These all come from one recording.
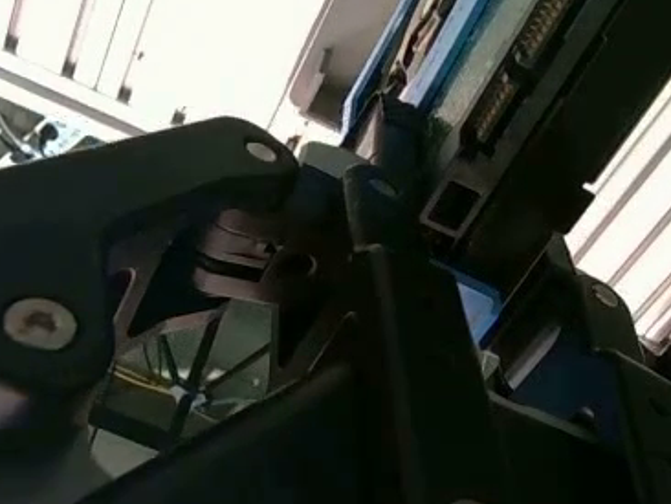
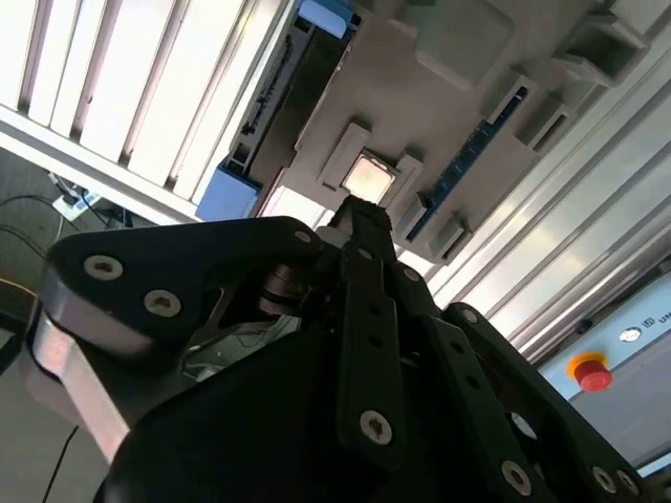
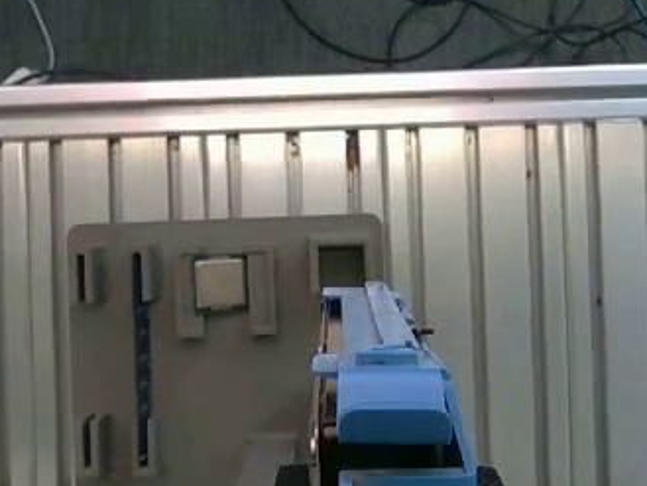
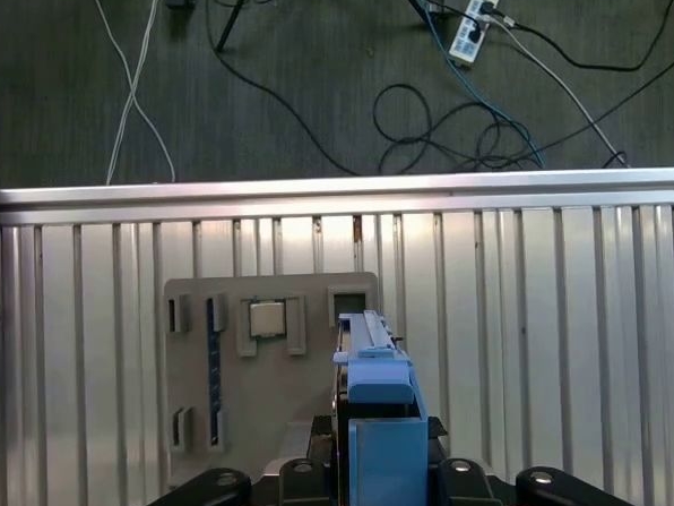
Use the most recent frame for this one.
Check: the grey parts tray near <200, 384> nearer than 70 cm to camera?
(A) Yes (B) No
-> A
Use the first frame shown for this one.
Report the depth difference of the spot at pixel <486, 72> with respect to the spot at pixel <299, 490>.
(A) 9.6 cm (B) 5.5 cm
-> B
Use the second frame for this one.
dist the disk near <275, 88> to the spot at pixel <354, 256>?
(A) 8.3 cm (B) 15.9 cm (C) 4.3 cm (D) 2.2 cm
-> A
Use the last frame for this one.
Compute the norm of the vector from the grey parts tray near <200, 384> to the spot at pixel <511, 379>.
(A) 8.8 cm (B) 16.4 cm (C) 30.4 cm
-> C
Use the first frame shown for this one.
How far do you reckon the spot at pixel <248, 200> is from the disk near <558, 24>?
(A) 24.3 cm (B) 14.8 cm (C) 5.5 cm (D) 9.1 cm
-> C
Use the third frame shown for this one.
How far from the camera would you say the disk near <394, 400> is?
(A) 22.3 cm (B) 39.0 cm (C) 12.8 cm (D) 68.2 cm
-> C
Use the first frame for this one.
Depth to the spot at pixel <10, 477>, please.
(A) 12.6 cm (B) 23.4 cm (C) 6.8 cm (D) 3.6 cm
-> C
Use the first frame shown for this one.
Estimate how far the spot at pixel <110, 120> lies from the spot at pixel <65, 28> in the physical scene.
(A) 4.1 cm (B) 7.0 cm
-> B
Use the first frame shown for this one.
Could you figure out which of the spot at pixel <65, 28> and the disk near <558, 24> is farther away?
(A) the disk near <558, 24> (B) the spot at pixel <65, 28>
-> B
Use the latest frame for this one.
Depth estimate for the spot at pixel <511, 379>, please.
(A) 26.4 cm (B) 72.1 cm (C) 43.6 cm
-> C
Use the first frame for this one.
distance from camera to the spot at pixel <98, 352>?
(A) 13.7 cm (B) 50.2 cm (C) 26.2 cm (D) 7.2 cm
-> D
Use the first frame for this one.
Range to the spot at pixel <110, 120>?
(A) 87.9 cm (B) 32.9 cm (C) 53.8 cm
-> C
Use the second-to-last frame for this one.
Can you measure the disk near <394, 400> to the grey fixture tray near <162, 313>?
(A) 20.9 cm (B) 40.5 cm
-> B
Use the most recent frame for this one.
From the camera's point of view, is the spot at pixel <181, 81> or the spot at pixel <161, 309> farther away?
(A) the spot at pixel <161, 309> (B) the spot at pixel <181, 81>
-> B
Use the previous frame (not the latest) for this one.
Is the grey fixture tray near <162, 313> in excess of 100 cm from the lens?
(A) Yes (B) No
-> B
